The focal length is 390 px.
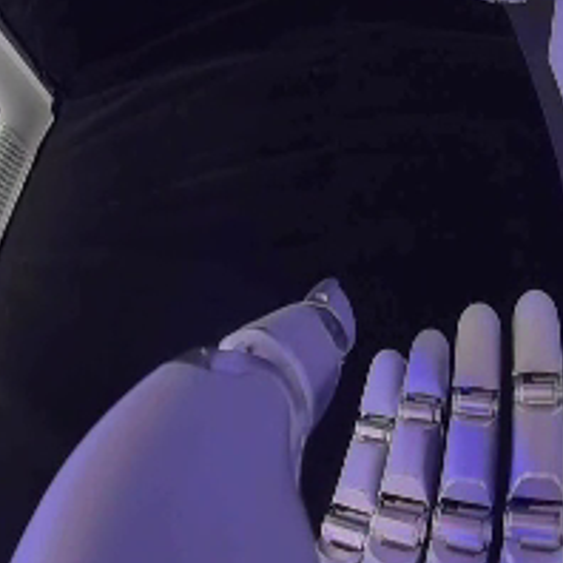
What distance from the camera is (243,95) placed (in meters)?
1.088

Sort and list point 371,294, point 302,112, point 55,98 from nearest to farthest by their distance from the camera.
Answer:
point 371,294, point 302,112, point 55,98

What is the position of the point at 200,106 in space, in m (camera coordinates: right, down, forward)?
(-0.231, -0.427, 1.134)

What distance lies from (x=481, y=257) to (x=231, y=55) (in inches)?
36.55

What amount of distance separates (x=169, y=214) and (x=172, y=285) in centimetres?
18.3

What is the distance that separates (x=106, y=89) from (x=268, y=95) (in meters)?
0.808

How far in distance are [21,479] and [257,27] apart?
4.167ft

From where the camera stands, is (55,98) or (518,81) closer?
(518,81)

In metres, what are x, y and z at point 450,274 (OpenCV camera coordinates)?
(0.302, -0.023, 0.670)

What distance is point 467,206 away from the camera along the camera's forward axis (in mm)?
722

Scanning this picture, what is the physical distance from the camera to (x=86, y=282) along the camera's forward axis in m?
0.961

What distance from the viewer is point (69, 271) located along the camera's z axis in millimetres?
1012

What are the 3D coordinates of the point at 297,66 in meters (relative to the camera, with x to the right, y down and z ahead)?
(0.046, -0.491, 1.073)

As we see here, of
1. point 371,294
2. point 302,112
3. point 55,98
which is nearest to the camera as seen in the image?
point 371,294

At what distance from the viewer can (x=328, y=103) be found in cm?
96.2

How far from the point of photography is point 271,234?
2.707 feet

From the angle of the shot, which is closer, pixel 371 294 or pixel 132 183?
pixel 371 294

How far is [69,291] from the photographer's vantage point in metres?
0.975

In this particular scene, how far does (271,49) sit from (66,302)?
837mm

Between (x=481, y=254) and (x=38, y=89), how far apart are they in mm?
1836

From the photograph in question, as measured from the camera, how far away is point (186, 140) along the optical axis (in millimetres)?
1078

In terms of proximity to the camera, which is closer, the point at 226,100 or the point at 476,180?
the point at 476,180

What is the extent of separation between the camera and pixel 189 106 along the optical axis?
1156 mm
